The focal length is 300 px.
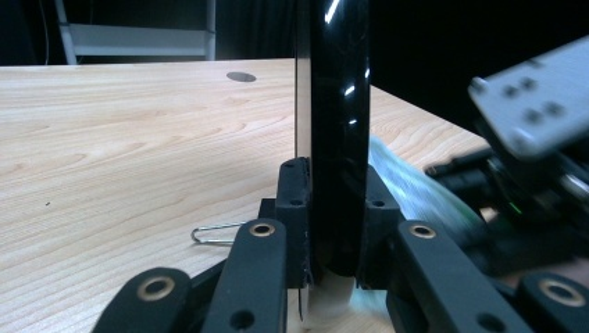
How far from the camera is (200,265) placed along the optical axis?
0.193m

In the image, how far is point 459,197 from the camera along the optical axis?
181 millimetres

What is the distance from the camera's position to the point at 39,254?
0.587 feet

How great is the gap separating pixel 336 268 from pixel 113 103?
1.191 ft

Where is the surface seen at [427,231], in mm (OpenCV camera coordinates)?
(33, 16, 73)

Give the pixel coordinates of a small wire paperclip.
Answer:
[214,233]

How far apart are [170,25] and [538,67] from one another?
1962 millimetres

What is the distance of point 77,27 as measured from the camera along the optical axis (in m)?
1.388

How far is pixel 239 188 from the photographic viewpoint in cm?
26.6

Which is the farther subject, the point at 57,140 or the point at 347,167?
the point at 57,140

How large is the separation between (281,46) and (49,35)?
1.462 meters

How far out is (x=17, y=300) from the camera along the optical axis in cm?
15.6

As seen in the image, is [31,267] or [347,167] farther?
[31,267]

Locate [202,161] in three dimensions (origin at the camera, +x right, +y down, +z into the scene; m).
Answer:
(-0.087, -0.005, 0.288)

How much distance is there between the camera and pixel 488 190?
0.579 feet

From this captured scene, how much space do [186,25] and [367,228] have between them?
2.017 m

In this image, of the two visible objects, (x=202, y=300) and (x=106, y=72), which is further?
(x=106, y=72)

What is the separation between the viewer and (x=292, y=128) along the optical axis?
1.258 ft
